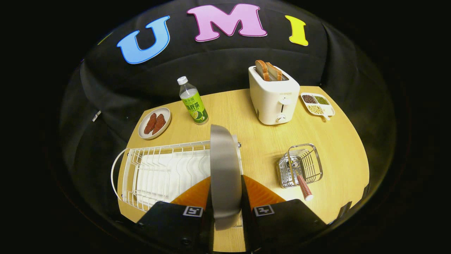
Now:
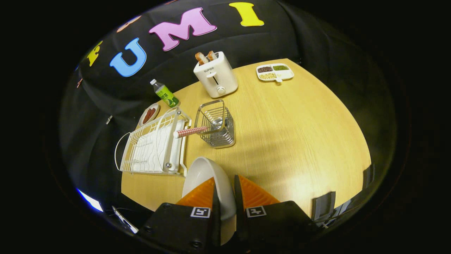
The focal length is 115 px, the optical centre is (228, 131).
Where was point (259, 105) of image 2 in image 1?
[316, 144]
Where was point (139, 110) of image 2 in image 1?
[135, 110]
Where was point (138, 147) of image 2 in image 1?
[143, 170]
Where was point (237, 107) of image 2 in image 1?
[295, 142]
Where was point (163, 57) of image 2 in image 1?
[191, 49]
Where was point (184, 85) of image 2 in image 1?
[207, 92]
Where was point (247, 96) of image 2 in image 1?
[303, 131]
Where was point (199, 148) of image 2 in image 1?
hidden
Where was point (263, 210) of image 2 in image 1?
on the gripper
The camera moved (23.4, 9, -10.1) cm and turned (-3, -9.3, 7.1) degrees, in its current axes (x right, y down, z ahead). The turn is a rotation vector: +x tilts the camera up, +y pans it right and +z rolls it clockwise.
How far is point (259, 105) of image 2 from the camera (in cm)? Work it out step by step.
Match in image 1: (316, 144)
Lens distortion: too large to triangulate
Depth by eye ≈ 34.6 cm
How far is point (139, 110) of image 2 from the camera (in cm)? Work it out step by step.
Match in image 1: (135, 110)
Lens distortion: too large to triangulate
Depth by eye ≈ 75.7 cm
